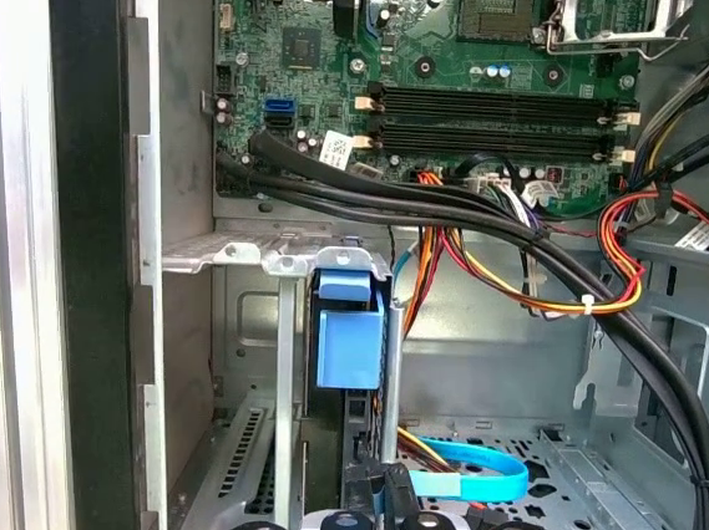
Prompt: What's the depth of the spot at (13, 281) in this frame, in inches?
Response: 12 inches

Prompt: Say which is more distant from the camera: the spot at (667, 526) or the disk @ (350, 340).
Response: the spot at (667, 526)

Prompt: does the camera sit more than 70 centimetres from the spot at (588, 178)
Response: no

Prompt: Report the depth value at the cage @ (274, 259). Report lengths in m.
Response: 0.16 metres

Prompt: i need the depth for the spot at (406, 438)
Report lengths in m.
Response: 0.22 metres

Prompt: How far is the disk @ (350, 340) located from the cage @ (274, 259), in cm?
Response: 4 centimetres

